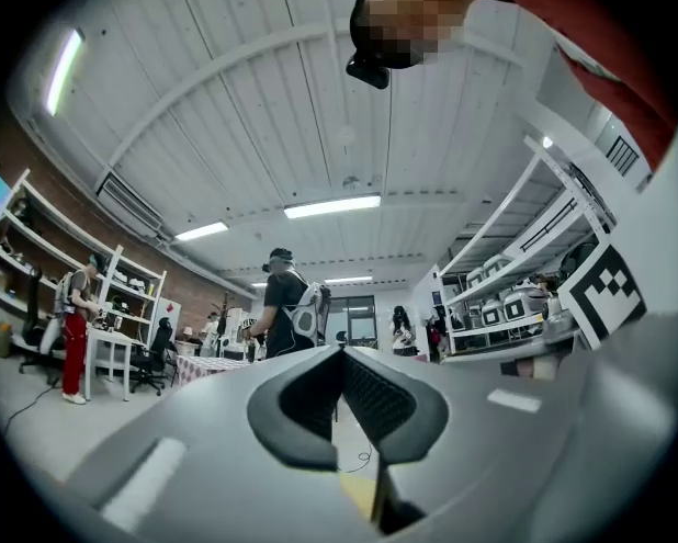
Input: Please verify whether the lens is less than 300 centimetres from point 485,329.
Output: yes
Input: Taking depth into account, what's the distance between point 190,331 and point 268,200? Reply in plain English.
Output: Straight-line distance, point 190,331 to point 268,200: 365 centimetres.
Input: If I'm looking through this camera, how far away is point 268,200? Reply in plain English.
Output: The range from the camera to point 268,200 is 211 centimetres.
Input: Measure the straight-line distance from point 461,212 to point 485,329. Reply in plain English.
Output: In the real scene, point 461,212 and point 485,329 are separated by 200 centimetres, point to point.
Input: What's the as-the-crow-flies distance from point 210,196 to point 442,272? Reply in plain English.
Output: The direct distance between point 210,196 and point 442,272 works out to 343 centimetres.
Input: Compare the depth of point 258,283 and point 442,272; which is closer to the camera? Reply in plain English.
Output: Of point 258,283 and point 442,272, nearest the camera position is point 442,272.
